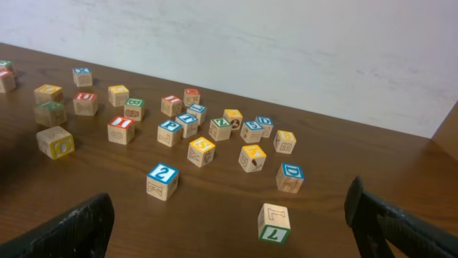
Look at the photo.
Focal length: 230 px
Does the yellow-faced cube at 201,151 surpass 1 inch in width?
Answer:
yes
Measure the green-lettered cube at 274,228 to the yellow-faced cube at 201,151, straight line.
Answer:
approx. 5.7 inches
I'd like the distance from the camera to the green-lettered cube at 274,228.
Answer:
approx. 10.2 inches
